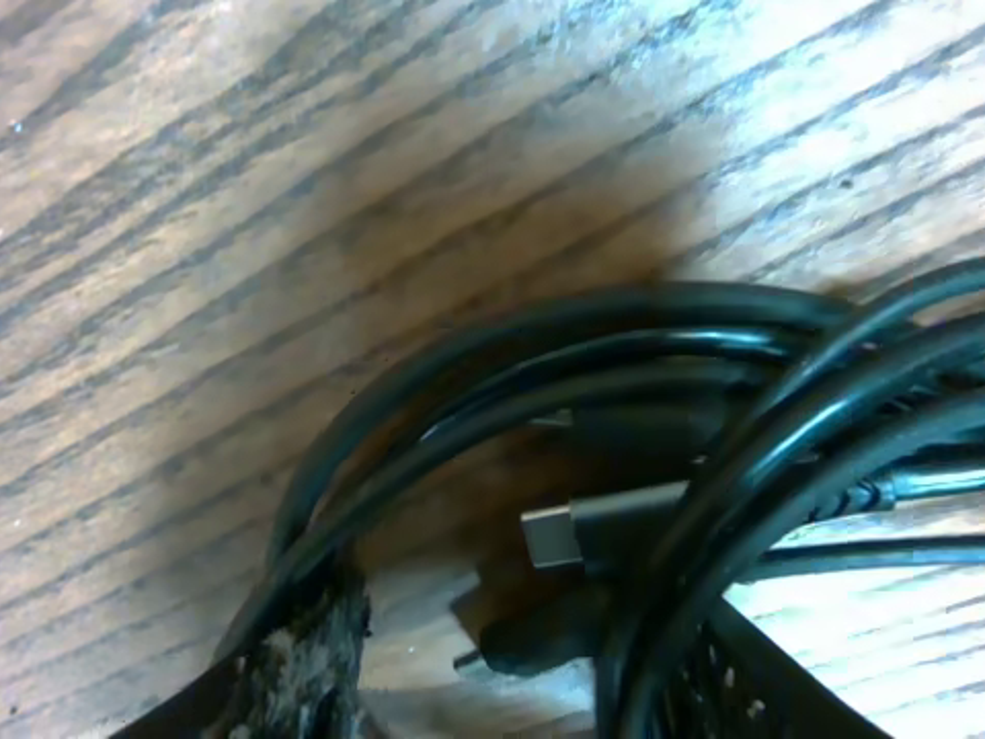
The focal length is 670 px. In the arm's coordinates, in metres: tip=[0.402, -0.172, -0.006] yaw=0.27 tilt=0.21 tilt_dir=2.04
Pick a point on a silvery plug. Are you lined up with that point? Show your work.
Silvery plug: pixel (581, 532)
Going straight down, the gripper lands at: (514, 606)
Error right in the picture: about 0.009 m
Error up in the picture: about 0.015 m
Picture right, in the arm's axes = (cos(yaw), sin(yaw)) = (cos(0.27), sin(0.27)) = (0.964, 0.267)
Picture up, in the arm's axes = (-sin(yaw), cos(yaw)) = (-0.267, 0.964)
Move = error right * picture right + error up * picture up = 0.009 * (0.964, 0.267) + 0.015 * (-0.267, 0.964) = (0.005, 0.017) m
Target = tip + move = (0.402, -0.172) + (0.005, 0.017) = (0.407, -0.155) m
Length of the move = sqrt(0.005^2 + 0.017^2) = 0.018 m
Lined up (within 0.02 m)? 0.018 < 0.02, so yes
